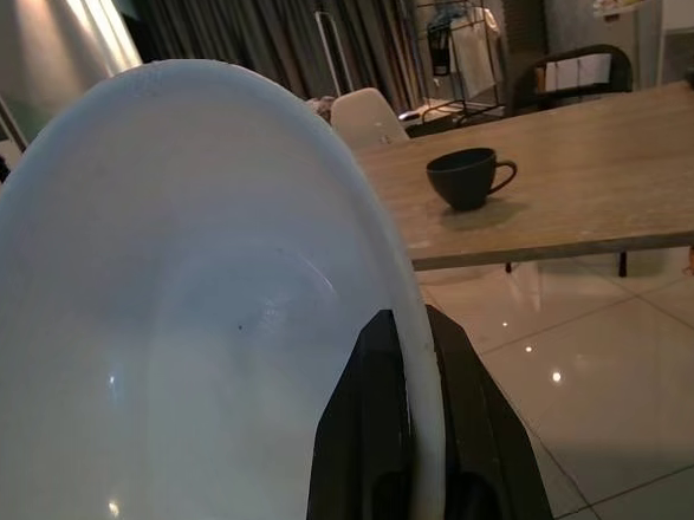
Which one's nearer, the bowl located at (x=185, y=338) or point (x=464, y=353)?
point (x=464, y=353)
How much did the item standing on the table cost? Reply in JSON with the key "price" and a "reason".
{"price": null, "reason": "The photo doesn't show what it cost, so I can't tell."}
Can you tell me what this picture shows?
A black gripper holds a large white bowl-shaped container by its rim, with a dark cup on a wooden table behind it in a room with a shiny tiled floor.
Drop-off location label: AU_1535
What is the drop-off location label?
It's AU_1535.
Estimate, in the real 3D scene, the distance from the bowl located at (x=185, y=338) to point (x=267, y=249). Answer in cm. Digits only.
3.9
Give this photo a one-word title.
Tableware
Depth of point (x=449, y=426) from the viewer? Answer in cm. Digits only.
6.9
